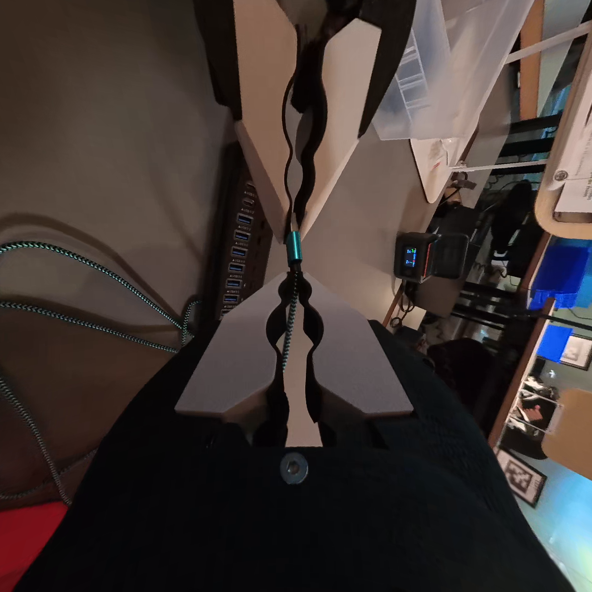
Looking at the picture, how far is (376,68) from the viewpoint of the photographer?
0.113 m

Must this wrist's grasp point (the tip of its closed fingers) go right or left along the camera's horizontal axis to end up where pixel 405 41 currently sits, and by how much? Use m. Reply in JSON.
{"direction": "right", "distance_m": 0.049}

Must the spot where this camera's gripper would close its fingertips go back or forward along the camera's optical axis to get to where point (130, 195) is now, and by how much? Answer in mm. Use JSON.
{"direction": "forward", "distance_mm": 20}

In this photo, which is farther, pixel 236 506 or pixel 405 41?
pixel 405 41

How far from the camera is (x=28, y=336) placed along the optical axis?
0.159 m

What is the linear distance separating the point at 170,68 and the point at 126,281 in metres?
0.150

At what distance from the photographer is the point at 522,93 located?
1.794 feet

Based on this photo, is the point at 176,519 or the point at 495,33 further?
the point at 495,33

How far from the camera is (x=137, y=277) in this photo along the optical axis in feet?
0.623

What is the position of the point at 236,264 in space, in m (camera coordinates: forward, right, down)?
(0.213, -0.051, -0.027)

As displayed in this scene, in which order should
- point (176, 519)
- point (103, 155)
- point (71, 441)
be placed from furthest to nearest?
point (71, 441) > point (103, 155) > point (176, 519)

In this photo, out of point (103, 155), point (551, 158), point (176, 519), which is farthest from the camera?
point (551, 158)

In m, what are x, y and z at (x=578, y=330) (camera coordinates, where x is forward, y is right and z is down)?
(2.611, 2.974, 0.361)

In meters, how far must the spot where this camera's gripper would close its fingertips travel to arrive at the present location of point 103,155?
0.145

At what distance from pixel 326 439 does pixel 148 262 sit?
385mm

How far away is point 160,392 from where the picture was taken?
0.070 metres

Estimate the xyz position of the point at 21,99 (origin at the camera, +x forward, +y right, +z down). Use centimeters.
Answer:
(13.2, -14.6, -10.5)

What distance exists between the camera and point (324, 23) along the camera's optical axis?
112 millimetres

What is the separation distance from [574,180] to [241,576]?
0.498m

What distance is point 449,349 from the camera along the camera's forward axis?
1641 millimetres

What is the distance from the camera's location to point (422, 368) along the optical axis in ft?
0.250

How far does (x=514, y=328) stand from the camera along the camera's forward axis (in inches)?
53.41

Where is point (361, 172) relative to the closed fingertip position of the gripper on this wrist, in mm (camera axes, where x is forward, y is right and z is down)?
(166, 84, -145)

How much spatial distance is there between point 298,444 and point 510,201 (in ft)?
8.311

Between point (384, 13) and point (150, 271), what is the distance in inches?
7.97

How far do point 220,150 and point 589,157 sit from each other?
17.29 inches

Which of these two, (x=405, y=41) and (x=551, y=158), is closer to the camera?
(x=405, y=41)
